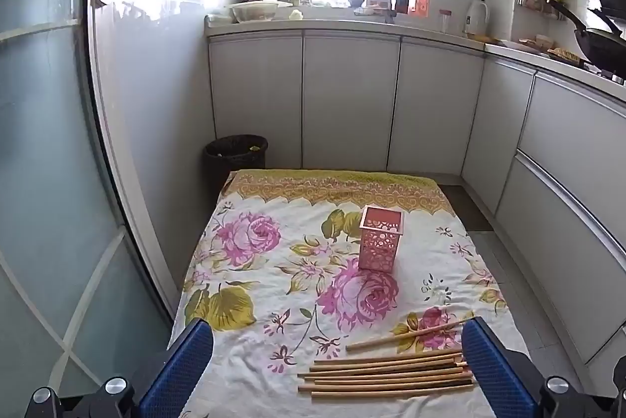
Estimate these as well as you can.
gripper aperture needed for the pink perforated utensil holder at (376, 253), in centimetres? 6.9 cm
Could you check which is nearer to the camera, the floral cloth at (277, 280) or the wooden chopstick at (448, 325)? the wooden chopstick
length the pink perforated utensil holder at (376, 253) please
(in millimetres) 121 mm
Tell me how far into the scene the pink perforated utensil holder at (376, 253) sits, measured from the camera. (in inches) 22.7 in
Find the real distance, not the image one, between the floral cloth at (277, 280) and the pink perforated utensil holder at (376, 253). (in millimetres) 194 mm
